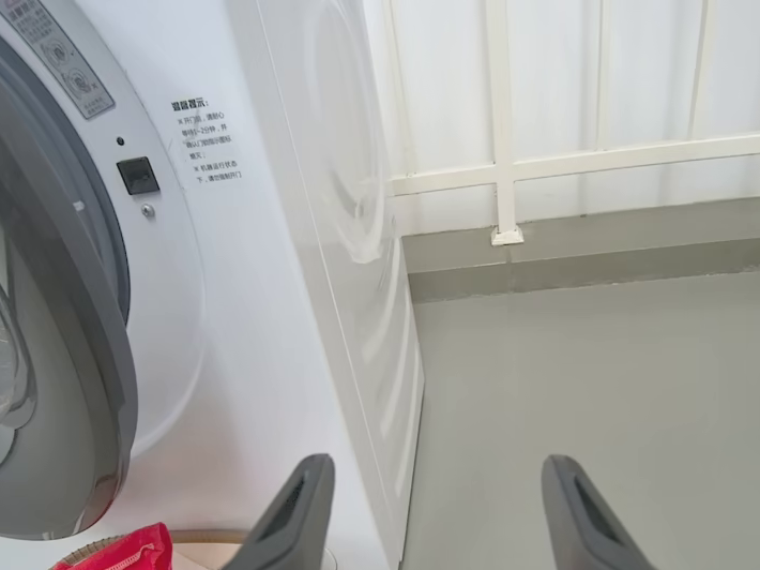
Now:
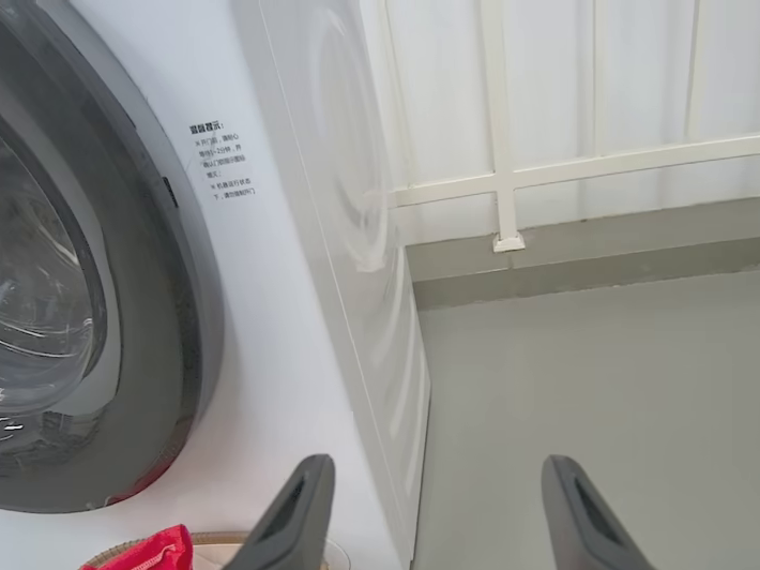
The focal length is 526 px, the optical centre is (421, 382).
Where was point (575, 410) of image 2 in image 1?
[570, 410]
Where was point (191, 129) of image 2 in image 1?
[173, 105]
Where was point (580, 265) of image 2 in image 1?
[578, 261]
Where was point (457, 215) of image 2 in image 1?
[455, 207]
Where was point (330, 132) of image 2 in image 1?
[324, 115]
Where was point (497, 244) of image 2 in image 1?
[495, 238]
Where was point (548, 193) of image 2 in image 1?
[548, 187]
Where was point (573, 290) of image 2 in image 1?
[570, 287]
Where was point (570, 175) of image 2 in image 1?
[570, 169]
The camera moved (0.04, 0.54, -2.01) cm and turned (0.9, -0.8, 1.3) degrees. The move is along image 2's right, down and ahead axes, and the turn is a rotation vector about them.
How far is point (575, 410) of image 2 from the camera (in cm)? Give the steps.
Same point in image 1: (570, 410)
Lens distortion: small
With the camera's turn undone = (570, 410) rotated by (-0.9, 0.8, -1.3) degrees = (579, 415)
Shift in y = 415 - 410 = 5 px, too small to triangulate
Estimated depth ≈ 85.6 cm
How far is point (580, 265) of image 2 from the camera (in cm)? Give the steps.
Same point in image 1: (578, 261)
Lens distortion: small
With the camera's turn undone = (578, 261) rotated by (-0.9, 0.8, -1.3) degrees = (583, 266)
Shift in x = 583 - 580 = 3 px, too small to triangulate
Estimated depth ≈ 119.9 cm
